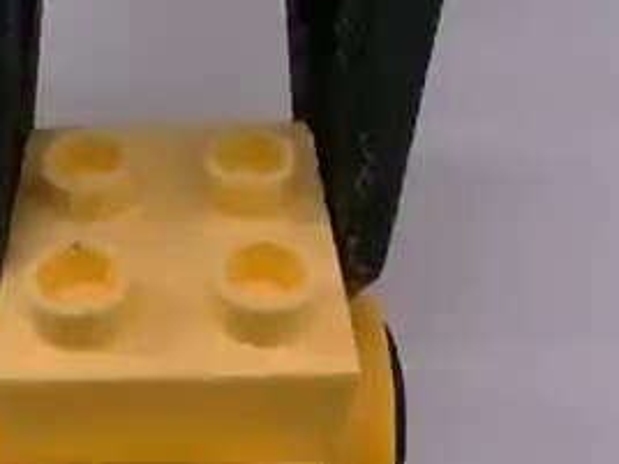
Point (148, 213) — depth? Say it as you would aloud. Ninety-one millimetres
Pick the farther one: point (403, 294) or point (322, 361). Point (403, 294)
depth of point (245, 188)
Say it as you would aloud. Ninety-one millimetres
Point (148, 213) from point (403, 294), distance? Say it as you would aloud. Eighty-one millimetres
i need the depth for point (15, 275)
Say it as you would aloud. Eighty-three millimetres
